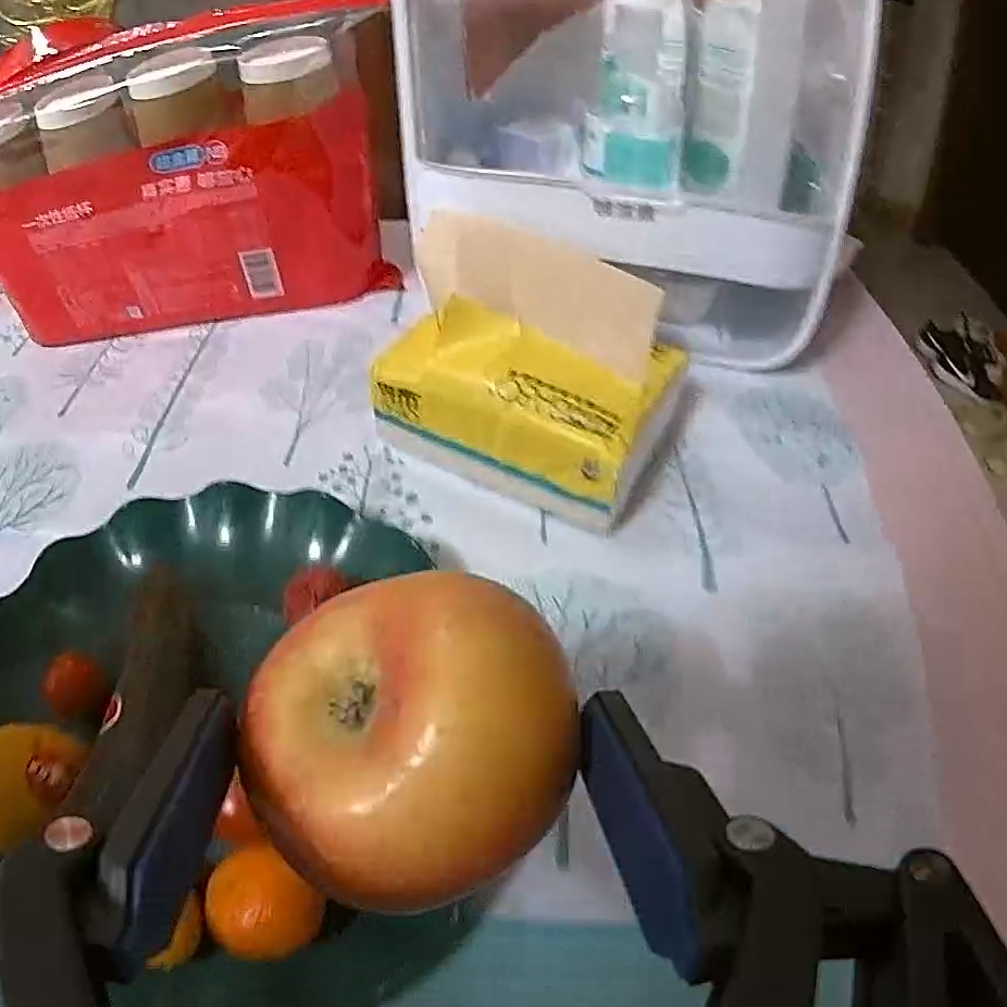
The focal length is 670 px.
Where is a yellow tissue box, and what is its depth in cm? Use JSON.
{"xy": [480, 394], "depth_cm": 29.3}
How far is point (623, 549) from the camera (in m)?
0.295
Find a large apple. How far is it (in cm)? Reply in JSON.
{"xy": [413, 718], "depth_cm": 9.9}
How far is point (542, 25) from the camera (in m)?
0.312
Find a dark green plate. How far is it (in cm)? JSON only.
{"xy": [232, 541], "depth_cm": 29.7}
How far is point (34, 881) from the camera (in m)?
0.063
